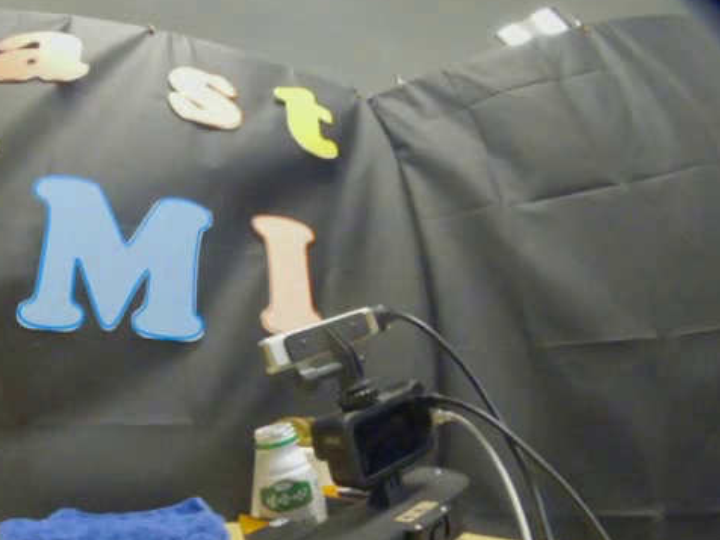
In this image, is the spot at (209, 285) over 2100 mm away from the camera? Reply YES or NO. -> NO
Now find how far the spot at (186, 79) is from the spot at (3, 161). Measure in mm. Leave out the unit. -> 557
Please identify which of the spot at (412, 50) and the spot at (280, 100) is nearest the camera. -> spot at (280, 100)
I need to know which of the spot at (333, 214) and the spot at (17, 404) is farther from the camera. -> spot at (333, 214)
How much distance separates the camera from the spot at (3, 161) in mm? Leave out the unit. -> 749
